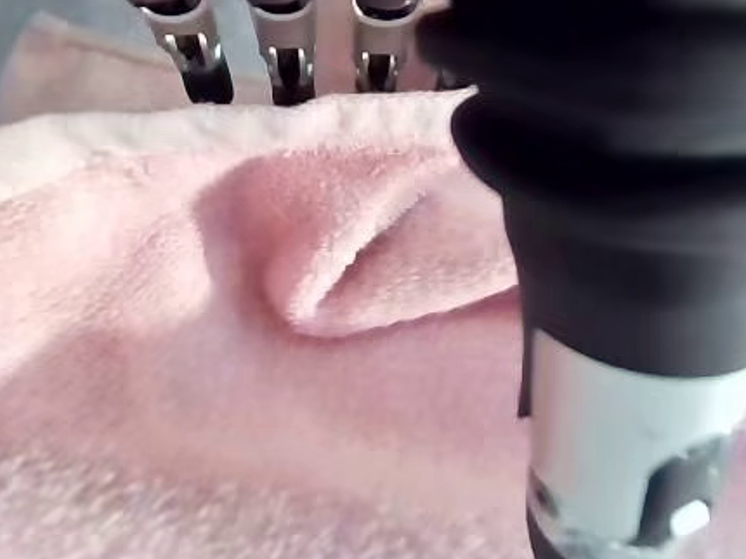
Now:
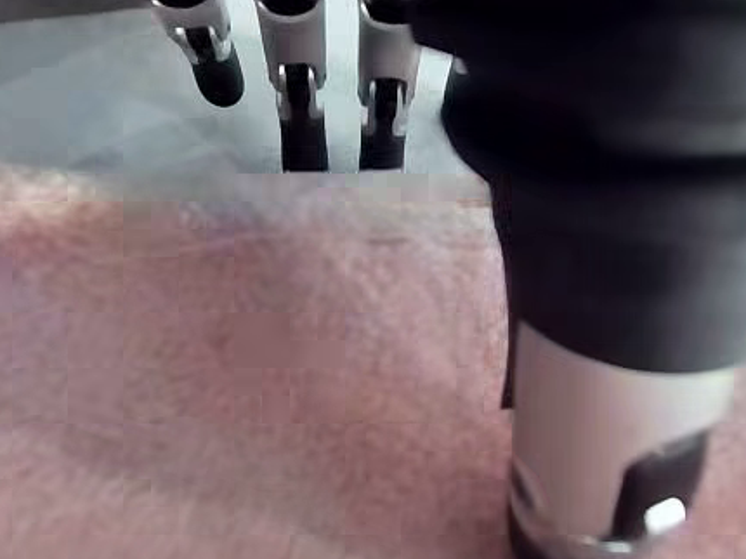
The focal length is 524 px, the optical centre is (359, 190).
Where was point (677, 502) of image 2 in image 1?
on the gripper
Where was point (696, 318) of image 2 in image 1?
on the gripper
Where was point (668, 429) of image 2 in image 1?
on the gripper
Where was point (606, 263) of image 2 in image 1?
on the gripper
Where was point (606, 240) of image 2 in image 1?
on the gripper
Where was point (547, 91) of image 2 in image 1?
on the gripper
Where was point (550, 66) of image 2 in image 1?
on the gripper
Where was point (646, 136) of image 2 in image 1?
on the gripper
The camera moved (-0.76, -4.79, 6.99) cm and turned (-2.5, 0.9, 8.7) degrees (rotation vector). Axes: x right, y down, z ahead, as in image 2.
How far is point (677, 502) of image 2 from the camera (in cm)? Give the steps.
In image 1: it moves with the camera, so can't triangulate
Depth by eye ~ 8.5 cm
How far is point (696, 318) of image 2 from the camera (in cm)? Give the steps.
In image 1: it moves with the camera, so can't triangulate
Depth by eye ~ 6.4 cm
